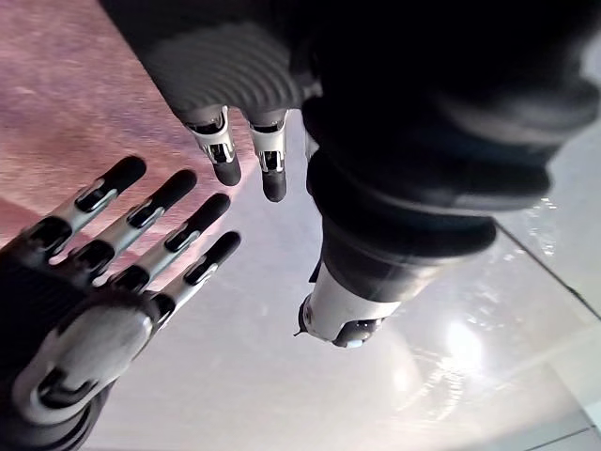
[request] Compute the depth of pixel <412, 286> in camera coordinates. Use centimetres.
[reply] About 7.3 centimetres from the camera.
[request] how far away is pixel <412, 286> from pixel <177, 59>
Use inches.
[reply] Straight line: 3.2 inches.
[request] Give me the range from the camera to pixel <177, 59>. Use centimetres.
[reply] Approximately 6.8 centimetres.
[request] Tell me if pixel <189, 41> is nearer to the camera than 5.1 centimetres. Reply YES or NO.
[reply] NO.
